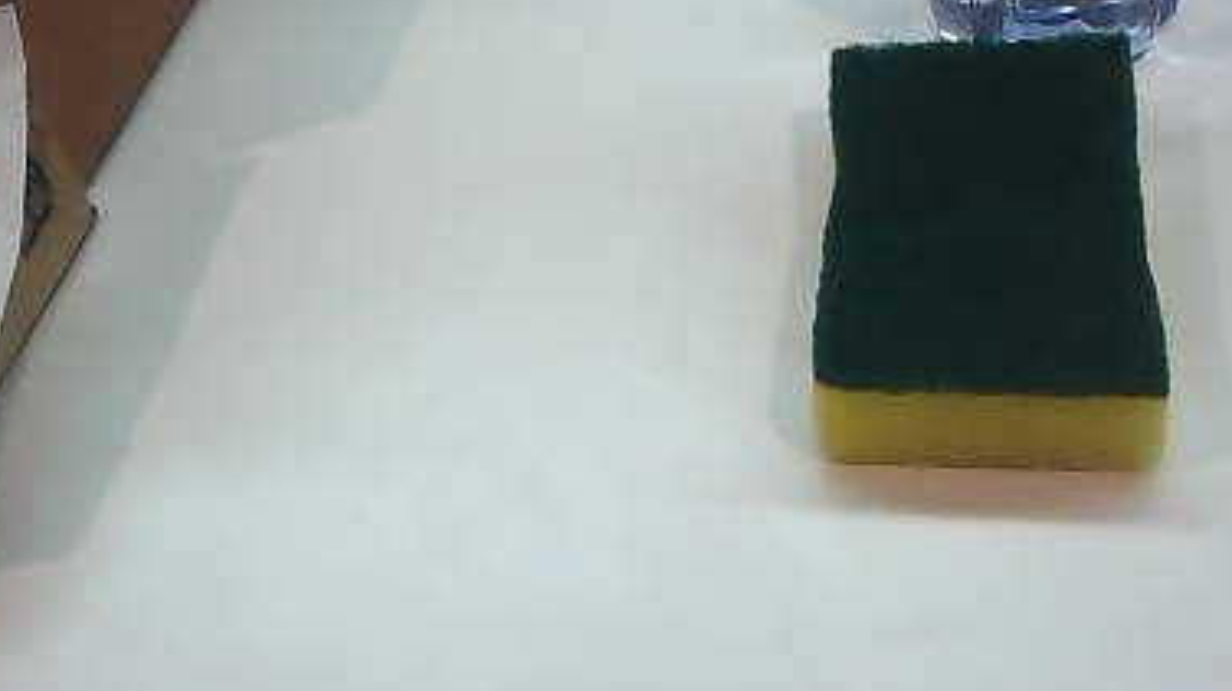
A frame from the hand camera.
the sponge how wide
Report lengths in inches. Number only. 2.6
